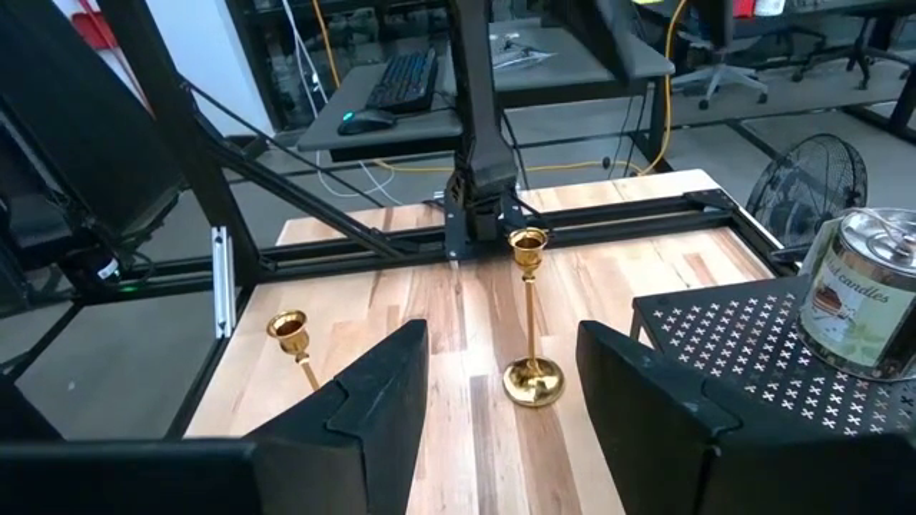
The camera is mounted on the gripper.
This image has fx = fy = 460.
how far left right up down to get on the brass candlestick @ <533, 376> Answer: Right: 6.0cm, down: 24.2cm.
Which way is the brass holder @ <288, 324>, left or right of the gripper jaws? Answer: Left.
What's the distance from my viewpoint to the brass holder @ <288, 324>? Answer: 38.8cm.
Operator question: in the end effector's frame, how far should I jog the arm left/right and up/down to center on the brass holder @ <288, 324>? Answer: Left: 16.2cm, down: 13.3cm.
